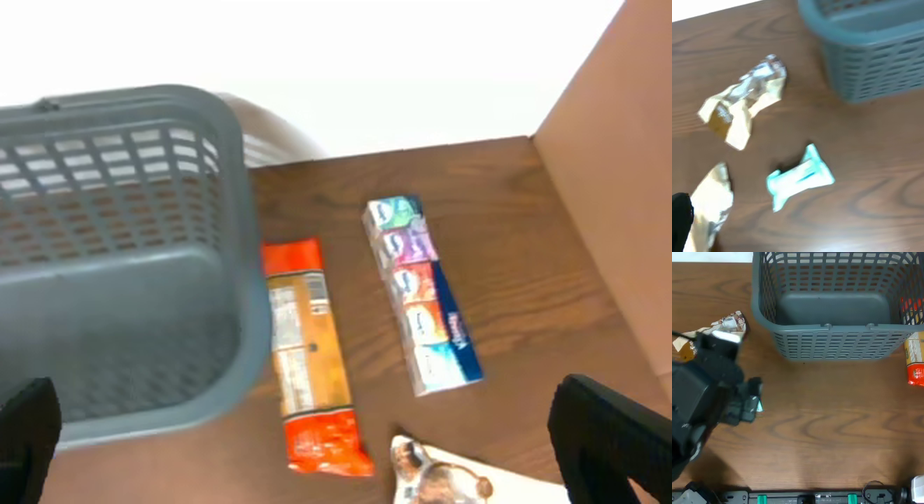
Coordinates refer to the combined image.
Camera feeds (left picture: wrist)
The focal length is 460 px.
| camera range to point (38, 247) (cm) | 53 |
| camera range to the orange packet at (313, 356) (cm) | 55 |
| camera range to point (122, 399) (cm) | 51 |
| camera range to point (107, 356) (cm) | 53 |
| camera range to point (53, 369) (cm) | 52 |
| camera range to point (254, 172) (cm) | 71 |
